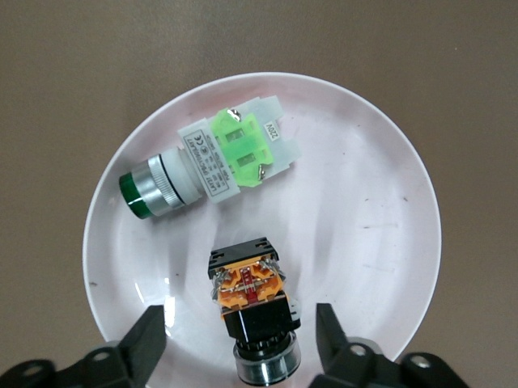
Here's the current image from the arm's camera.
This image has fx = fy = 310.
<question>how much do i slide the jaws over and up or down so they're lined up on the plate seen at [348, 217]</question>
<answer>Right: 6.0 cm, then up: 4.9 cm.</answer>
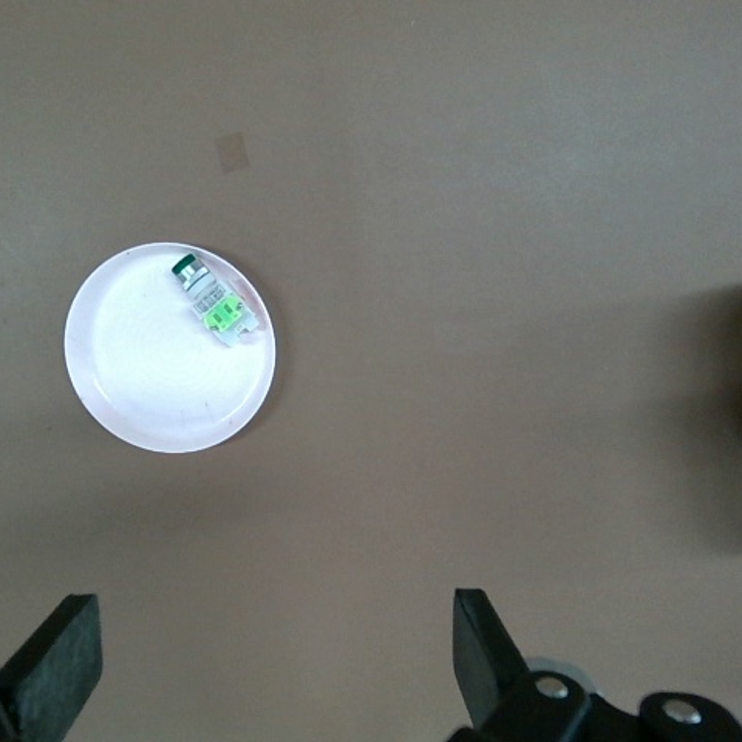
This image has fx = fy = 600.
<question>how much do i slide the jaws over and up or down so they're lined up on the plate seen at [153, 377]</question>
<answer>Left: 14.0 cm, then up: 2.8 cm.</answer>
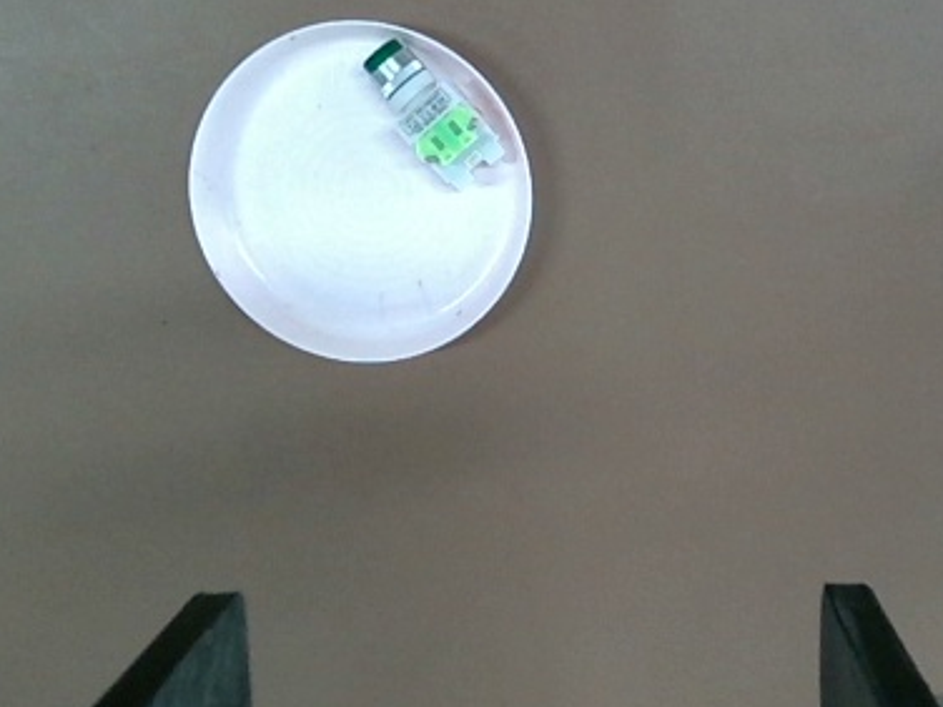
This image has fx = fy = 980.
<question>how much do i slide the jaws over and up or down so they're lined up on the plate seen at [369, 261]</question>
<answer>Left: 12.0 cm, then up: 1.7 cm.</answer>
